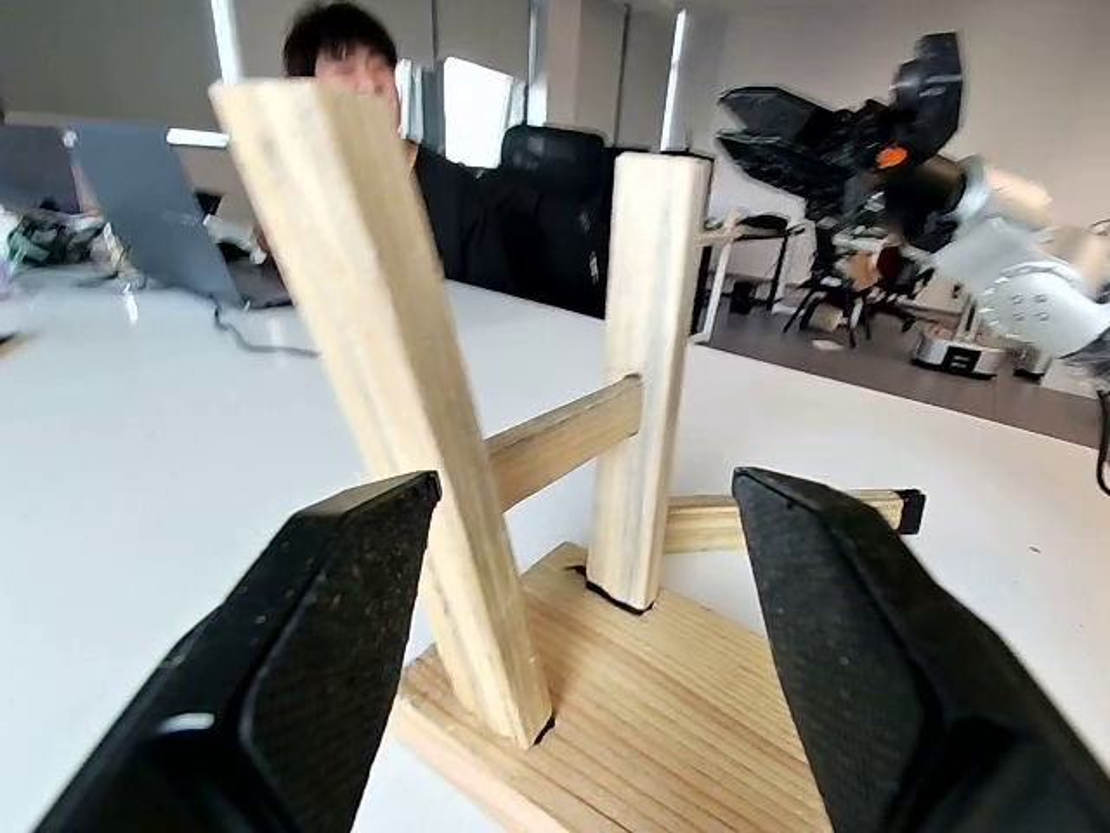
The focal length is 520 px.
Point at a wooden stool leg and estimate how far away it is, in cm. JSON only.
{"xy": [661, 190], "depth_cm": 21.2}
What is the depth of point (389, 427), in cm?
14.1
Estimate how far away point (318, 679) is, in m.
0.06
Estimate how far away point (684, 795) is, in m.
0.19
